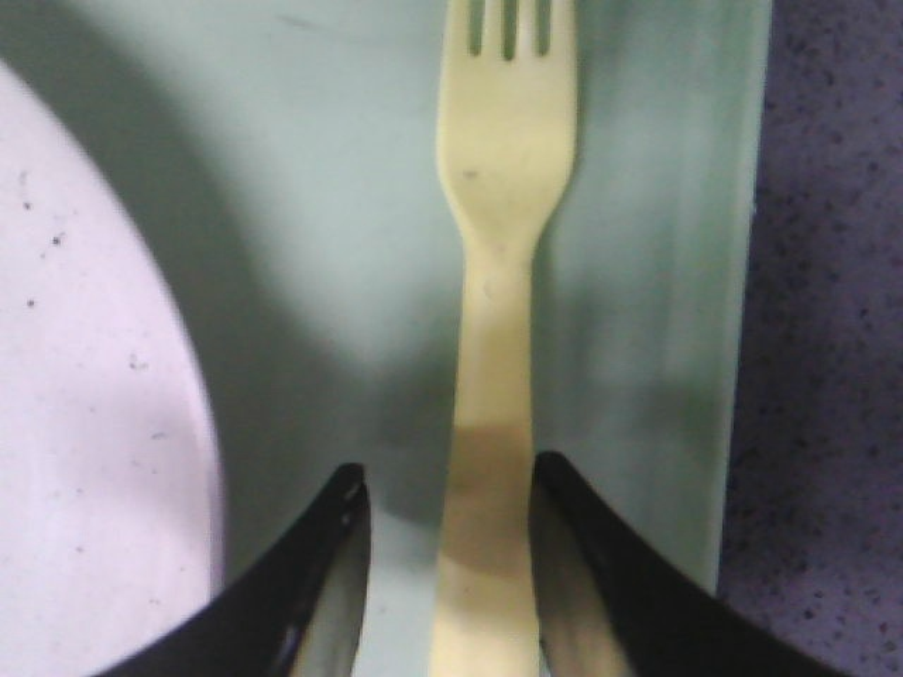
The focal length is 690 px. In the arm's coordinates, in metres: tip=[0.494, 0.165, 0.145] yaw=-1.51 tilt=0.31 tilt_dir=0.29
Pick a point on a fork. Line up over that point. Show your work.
Fork: pixel (505, 137)
Spot straight below the gripper: (469, 487)
Gap right in the image: about 0.008 m
Gap up in the image: about 0.065 m
Image right, in the arm's axes = (cos(yaw), sin(yaw)) = (cos(-1.51), sin(-1.51)) = (0.061, -0.998)
Image up, in the arm's axes = (-sin(yaw), cos(yaw)) = (0.998, 0.061)
Move = gap right * image right + gap up * image up = 0.008 * (0.061, -0.998) + 0.065 * (0.998, 0.061) = (0.065, -0.004) m
Target = tip + move = (0.494, 0.165) + (0.065, -0.004) = (0.559, 0.161) m
Distance to move = sqrt(0.065^2 + (-0.004)^2) = 0.065 m
Lined up already (within 0.02 m)? 0.065 >= 0.02, so no
